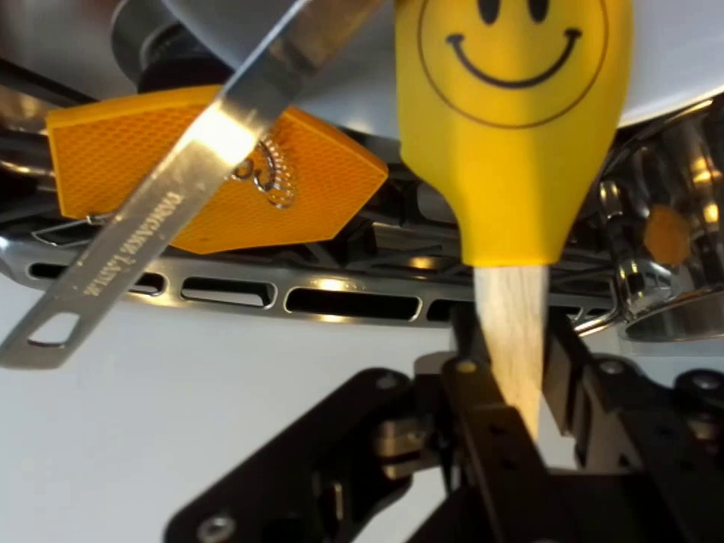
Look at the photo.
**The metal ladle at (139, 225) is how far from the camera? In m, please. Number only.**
0.161

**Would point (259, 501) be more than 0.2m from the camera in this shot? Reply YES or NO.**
NO

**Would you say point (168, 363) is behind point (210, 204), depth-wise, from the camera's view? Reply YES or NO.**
YES

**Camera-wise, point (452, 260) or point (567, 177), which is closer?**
point (567, 177)

